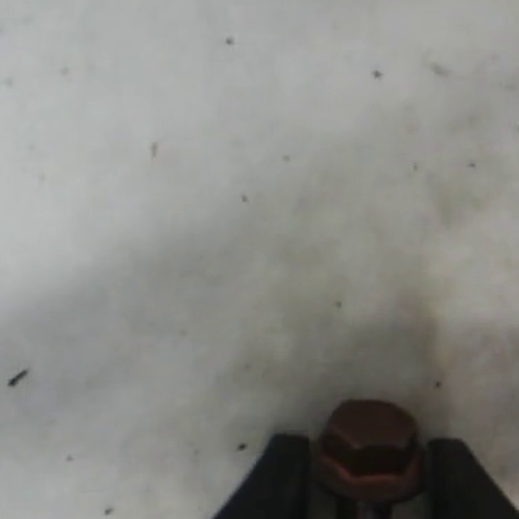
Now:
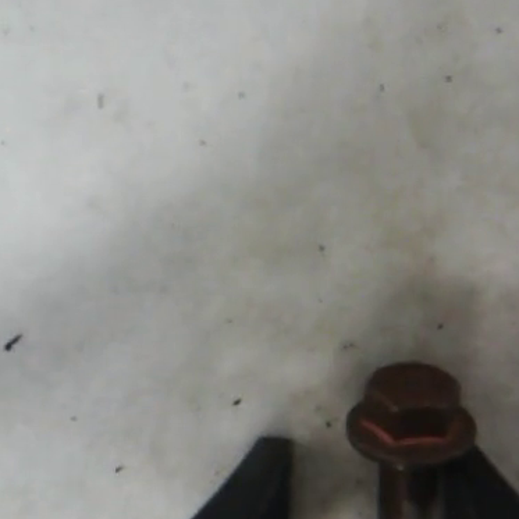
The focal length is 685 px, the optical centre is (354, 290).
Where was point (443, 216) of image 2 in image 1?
[452, 284]
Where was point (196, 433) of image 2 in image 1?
[194, 476]
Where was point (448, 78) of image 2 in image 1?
[472, 164]
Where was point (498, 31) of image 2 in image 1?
out of view
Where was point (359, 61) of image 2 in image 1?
[397, 139]
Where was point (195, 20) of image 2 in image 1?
[253, 84]
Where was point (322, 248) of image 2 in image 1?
[340, 305]
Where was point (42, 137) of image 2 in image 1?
[85, 176]
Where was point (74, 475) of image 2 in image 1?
[62, 515]
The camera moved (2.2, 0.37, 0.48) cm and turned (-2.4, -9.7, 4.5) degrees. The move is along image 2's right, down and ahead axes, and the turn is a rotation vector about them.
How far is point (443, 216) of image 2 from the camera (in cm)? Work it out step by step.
Same point in image 1: (452, 284)
Lens distortion: small
Corrected for the turn = (452, 284) rotated by (2.4, 9.7, -4.5) degrees = (573, 242)
Shift in x = 573 - 443 = 130 px
Pixels from centre = 573 - 354 = 219 px
Depth = (focal length * move right - pixels from centre * move ahead) / shift = (685 * 2.2 - 219 * 0.48) / 130 = (1507 - 105.12) / 130 = 1401.88 / 130 = 10.8 cm
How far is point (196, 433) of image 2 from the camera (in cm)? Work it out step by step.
Same point in image 1: (194, 476)
Lens distortion: small
Corrected for the turn = (194, 476) rotated by (2.4, 9.7, -4.5) degrees = (327, 449)
Shift in x = 327 - 196 = 131 px
Pixels from centre = 327 - 354 = -27 px
Depth = (focal length * move right - pixels from centre * move ahead) / shift = (685 * 2.2 - (-27) * 0.48) / 131 = (1507 - (-12.96)) / 131 = 1519.96 / 131 = 11.6 cm
